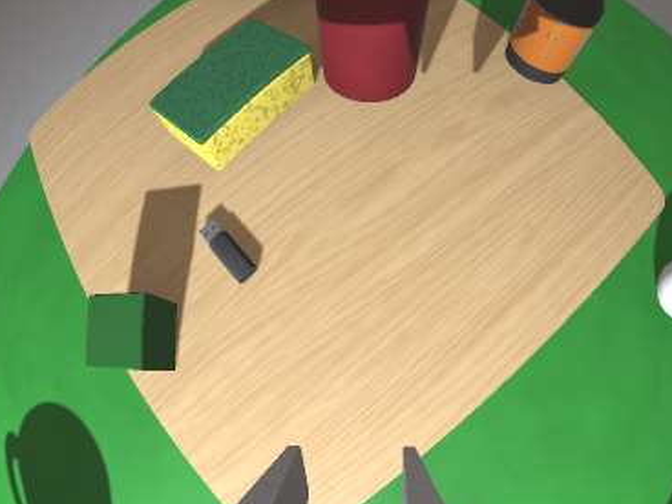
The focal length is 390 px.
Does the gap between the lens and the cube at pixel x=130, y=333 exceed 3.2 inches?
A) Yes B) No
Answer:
A
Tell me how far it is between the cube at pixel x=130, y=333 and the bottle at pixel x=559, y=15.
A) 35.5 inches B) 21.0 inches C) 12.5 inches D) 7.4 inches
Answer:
C
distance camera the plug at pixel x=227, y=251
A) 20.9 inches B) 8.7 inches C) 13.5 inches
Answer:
B
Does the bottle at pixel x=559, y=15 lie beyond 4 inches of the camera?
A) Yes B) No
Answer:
A
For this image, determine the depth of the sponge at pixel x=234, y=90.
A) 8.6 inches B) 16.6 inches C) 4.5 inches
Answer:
A
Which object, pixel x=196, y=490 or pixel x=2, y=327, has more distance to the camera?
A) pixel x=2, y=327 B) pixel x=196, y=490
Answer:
A
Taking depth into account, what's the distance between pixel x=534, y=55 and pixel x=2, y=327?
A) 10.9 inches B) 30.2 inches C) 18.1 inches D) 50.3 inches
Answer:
C
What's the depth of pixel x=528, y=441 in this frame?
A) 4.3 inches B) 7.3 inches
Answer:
B
